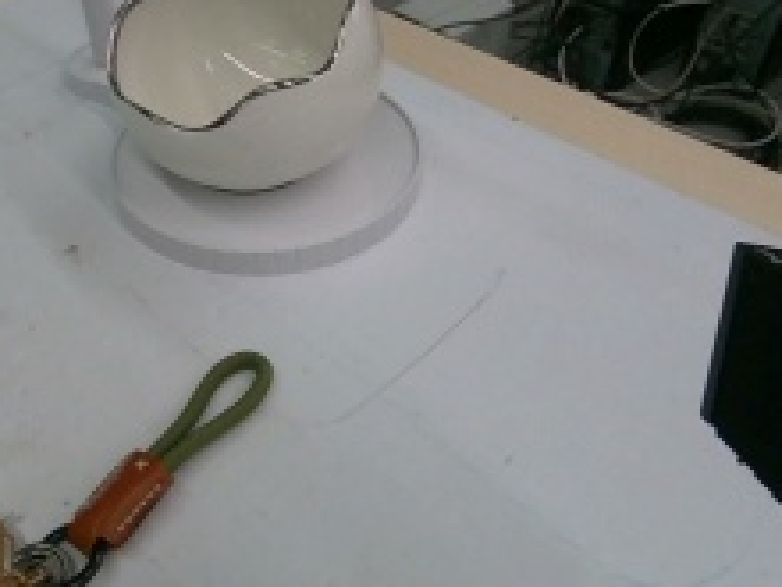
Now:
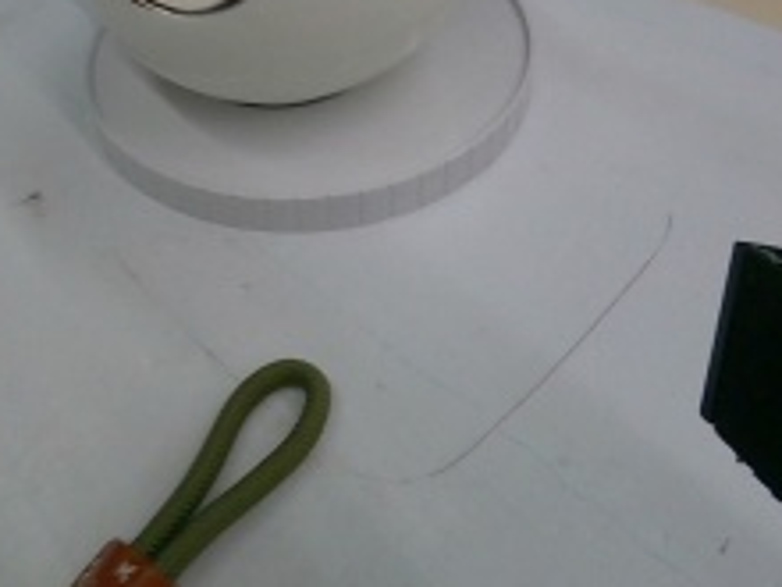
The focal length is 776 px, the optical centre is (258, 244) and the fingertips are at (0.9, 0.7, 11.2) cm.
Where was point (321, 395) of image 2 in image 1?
[266, 373]
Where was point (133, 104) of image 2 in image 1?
[144, 187]
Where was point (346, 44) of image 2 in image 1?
[292, 152]
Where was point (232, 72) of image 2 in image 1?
[215, 168]
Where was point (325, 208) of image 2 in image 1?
[274, 259]
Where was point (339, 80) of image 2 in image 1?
[287, 174]
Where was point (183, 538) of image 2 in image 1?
[178, 449]
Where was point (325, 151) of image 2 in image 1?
[275, 222]
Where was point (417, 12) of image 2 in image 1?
[339, 132]
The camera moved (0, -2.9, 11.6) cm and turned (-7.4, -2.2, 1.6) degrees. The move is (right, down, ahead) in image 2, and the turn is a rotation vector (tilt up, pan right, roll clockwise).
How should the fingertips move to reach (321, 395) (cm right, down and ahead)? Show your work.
In image 1: (266, 373)
Lens distortion: small
Corrected for the turn = (266, 373) rotated by (7.4, 2.2, -1.6) degrees = (298, 271)
Parallax in y = 271 - 395 = -124 px
Pixels from centre = 271 - 244 = 27 px
Depth = (focal length * move down - pixels from centre * move ahead) / parallax = (776 * (-2.9) - 27 * 11.6) / (-124) = (-2250.4 - 313.2) / (-124) = -2563.6 / (-124) = 20.7 cm
Right of the camera = (x - centre x) * depth / focal length = (321 - 258) * 20.7 / 776 = 1.7 cm
Down from the camera = (y - centre y) * depth / focal length = (395 - 244) * 20.7 / 776 = 4.0 cm
Offset = (right, down, depth) - fingertips = (1.7, 4.0, 20.7) - (0.9, 0.7, 11.2) = (0.8, 3.3, 9.5) cm
Is that point where the fingertips would close? no
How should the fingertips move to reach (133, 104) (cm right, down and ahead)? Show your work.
In image 1: (144, 187)
Lens distortion: small
Corrected for the turn = (144, 187) rotated by (7.4, 2.2, -1.6) degrees = (170, 88)
Parallax in x = 170 - 133 = 37 px
Pixels from centre = 170 - 258 = -88 px
Depth = (focal length * move right - pixels from centre * move ahead) / parallax = (776 * 0 - (-88) * 11.6) / 37 = (0 - (-1020.8)) / 37 = 1020.8 / 37 = 27.6 cm
Right of the camera = (x - centre x) * depth / focal length = (133 - 258) * 27.6 / 776 = -4.4 cm
Down from the camera = (y - centre y) * depth / focal length = (104 - 244) * 27.6 / 776 = -5.0 cm
Offset = (right, down, depth) - fingertips = (-4.4, -5.0, 27.6) - (0.9, 0.7, 11.2) = (-5.3, -5.7, 16.4) cm
Is that point where the fingertips would close? no
